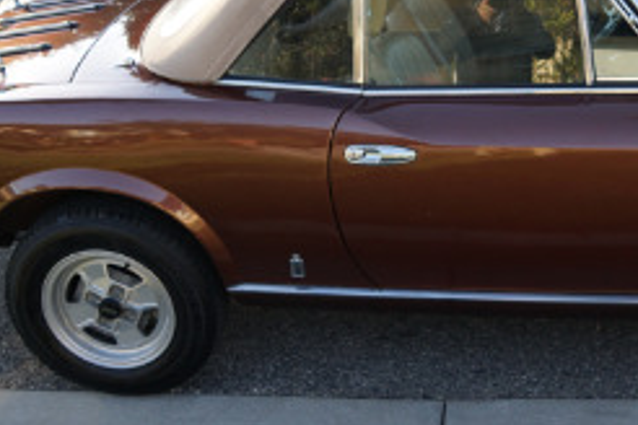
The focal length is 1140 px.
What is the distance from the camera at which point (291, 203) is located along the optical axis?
348 cm

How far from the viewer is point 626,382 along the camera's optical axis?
3699 millimetres

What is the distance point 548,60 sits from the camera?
135 inches

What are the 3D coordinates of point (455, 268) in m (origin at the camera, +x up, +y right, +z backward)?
(-0.17, 0.42, -3.48)

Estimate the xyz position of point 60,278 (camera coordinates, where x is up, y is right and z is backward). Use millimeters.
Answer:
(-204, -797, -3781)

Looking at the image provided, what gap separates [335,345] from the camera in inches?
161

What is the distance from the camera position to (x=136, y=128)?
3.56 m

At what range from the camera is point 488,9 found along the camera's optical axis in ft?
11.6

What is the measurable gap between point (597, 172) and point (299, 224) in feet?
3.01

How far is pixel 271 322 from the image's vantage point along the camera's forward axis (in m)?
4.28

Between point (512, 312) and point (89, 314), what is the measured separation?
53.8 inches

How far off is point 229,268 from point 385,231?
52 cm

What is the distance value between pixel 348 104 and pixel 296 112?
0.51 feet

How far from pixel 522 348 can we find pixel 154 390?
1.24 m

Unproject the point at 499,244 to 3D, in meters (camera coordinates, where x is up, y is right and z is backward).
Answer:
(-0.10, 0.54, -3.40)

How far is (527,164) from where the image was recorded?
10.8 feet

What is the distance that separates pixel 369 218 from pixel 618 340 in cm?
112

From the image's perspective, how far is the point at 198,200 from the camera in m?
3.56
